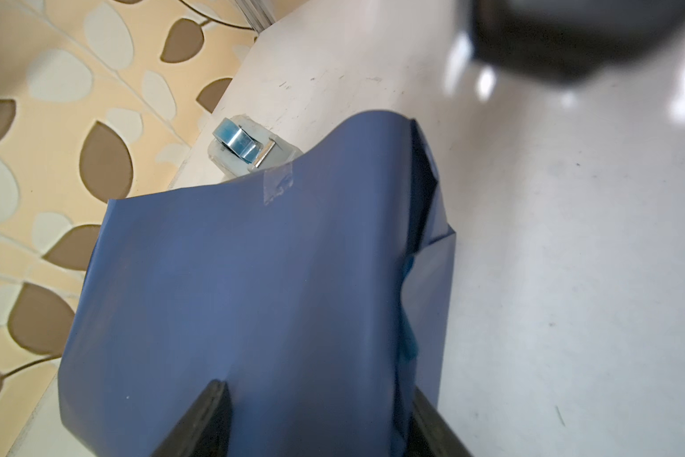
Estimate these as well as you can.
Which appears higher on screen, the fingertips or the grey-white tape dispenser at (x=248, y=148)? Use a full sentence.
The grey-white tape dispenser at (x=248, y=148) is higher in the photo.

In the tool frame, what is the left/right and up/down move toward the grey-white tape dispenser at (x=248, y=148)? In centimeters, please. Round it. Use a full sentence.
Aligning the claw with the grey-white tape dispenser at (x=248, y=148) in the end effector's frame takes 6 cm left and 3 cm up.

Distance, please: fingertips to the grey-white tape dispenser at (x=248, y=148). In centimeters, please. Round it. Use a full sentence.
The grey-white tape dispenser at (x=248, y=148) sits 23 cm from the gripper's fingertips.

